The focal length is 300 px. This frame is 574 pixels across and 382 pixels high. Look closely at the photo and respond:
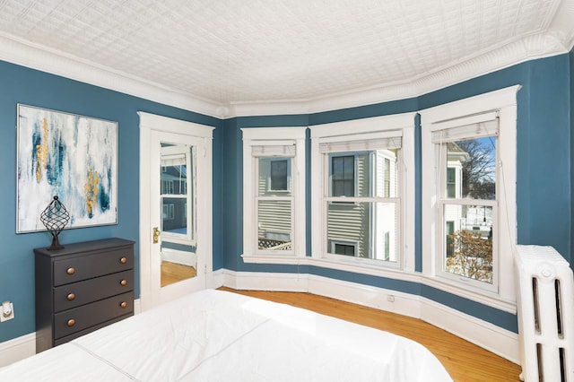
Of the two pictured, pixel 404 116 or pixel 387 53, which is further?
pixel 404 116

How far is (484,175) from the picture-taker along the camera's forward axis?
278 cm

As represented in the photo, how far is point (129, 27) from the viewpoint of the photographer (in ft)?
7.18

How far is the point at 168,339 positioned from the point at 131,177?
2.22 meters

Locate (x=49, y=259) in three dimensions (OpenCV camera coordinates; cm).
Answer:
(-181, 52, 231)

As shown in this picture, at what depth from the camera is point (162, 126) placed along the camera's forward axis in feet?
11.5

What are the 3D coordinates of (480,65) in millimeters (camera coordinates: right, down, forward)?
(1697, -1099, 2648)

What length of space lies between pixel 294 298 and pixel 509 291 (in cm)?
226

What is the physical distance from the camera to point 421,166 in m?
3.24

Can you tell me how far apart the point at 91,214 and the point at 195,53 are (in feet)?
5.89

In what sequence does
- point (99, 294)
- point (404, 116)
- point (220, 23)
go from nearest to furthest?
point (220, 23), point (99, 294), point (404, 116)

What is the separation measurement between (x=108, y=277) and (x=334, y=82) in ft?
9.60

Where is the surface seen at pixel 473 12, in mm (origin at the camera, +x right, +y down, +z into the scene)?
(1252, -1204, 2029)

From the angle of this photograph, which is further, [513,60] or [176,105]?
[176,105]

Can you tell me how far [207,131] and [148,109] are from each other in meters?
0.84

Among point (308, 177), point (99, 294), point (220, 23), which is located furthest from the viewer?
point (308, 177)

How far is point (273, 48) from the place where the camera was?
2.54 m

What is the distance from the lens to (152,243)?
3414 mm

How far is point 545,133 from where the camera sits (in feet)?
7.63

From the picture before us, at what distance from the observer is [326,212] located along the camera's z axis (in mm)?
3979

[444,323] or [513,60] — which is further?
[444,323]

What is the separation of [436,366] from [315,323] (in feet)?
1.98

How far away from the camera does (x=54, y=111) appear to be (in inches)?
103
